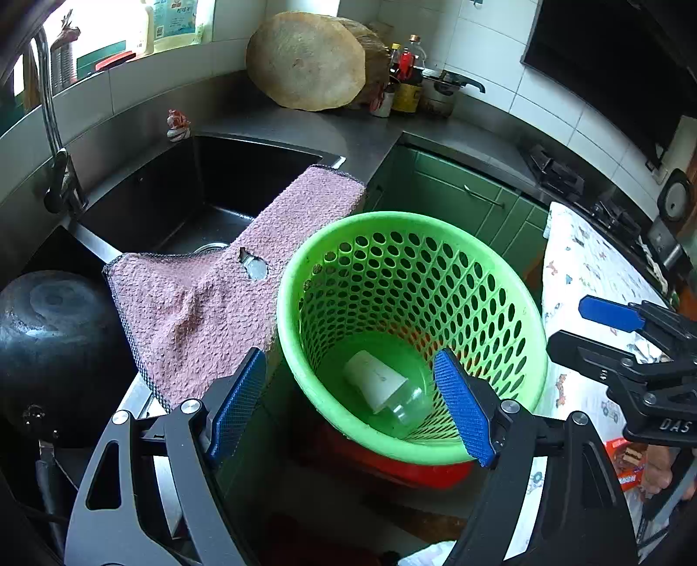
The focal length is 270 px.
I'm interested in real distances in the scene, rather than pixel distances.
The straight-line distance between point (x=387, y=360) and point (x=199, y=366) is 32 centimeters.
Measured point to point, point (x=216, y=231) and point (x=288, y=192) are 29 centimeters apart.
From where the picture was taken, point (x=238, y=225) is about 56 centimeters away.
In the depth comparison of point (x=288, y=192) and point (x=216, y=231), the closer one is point (x=288, y=192).
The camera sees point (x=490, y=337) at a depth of 31 centimeters.
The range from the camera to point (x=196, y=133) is 47 centimeters.
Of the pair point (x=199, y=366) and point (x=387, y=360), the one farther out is point (x=387, y=360).
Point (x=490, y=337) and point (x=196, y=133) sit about 69 centimeters from each other.
